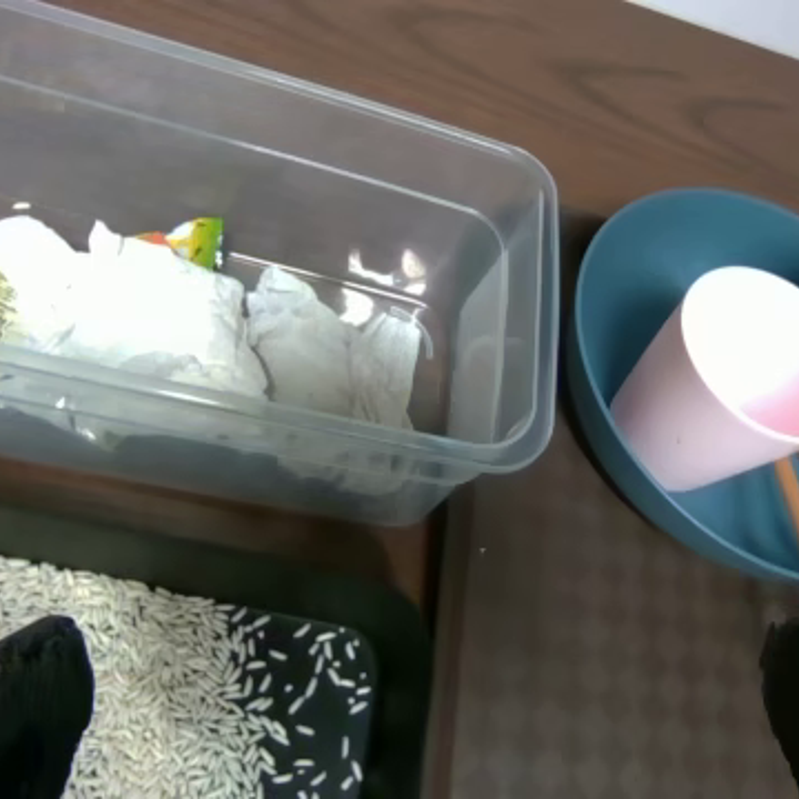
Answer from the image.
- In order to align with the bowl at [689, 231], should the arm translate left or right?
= right
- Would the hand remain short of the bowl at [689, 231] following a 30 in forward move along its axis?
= no
